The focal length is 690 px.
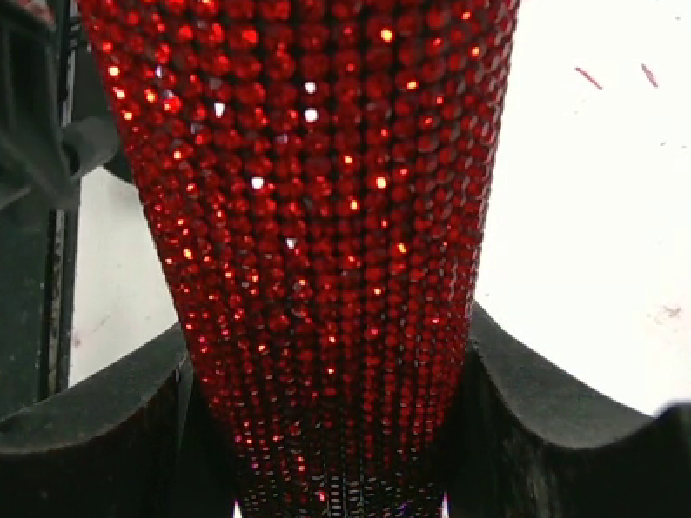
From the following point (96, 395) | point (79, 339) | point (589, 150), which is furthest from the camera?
point (79, 339)

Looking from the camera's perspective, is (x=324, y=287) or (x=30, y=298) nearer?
(x=324, y=287)

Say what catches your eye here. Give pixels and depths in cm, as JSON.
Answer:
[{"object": "red microphone", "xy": [315, 131], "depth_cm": 6.1}]

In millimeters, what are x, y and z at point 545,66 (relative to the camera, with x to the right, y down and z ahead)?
(131, -126, 434)

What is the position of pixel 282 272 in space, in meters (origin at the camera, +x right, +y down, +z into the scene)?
(-0.007, 0.001, 0.073)

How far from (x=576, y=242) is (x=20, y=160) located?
0.286 meters

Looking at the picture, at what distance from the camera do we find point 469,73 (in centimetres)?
6.2

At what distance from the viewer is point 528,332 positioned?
14.74 inches

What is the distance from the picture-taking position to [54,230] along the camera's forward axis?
49.5cm

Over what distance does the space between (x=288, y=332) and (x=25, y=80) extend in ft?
0.859

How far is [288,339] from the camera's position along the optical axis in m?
0.080

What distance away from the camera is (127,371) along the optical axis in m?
0.096

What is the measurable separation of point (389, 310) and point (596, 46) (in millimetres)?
412

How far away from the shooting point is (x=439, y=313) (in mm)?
84

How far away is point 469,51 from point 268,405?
0.172ft

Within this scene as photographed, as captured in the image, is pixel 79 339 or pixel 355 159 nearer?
pixel 355 159

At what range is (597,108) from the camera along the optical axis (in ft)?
1.354

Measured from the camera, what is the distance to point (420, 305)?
0.079m
